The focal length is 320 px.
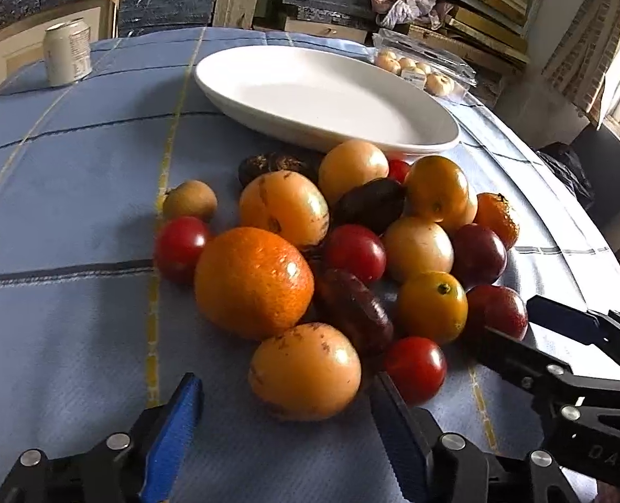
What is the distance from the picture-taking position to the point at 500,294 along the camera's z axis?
0.147 metres

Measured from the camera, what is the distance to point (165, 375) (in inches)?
4.61

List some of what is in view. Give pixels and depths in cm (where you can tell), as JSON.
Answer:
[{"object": "yellow-orange loquat", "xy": [305, 371], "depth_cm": 10.0}, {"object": "empty white oval plate", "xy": [324, 91], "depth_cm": 33.4}, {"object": "large orange", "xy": [254, 282], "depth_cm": 10.8}, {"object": "blue checked tablecloth", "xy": [25, 233], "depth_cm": 14.3}, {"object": "drink can", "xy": [68, 52]}]

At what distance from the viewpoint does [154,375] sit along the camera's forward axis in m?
0.116

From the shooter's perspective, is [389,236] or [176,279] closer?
[176,279]

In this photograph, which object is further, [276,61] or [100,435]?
[276,61]

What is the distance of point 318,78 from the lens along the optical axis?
0.357m

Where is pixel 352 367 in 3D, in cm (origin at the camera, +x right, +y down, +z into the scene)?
(1.6, 4.1, 10.9)

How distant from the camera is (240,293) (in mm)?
107

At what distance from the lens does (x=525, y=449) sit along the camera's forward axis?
0.123m

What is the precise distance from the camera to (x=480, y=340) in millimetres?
137

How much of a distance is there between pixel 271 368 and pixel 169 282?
0.249 ft

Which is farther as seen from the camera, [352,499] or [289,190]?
[289,190]

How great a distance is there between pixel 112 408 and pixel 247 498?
6.5 cm

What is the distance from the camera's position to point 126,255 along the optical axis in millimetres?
150

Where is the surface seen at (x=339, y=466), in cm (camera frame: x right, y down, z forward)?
(1.3, 8.5, 10.8)

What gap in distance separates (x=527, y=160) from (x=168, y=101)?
1.564ft

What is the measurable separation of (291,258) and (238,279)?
0.021 meters
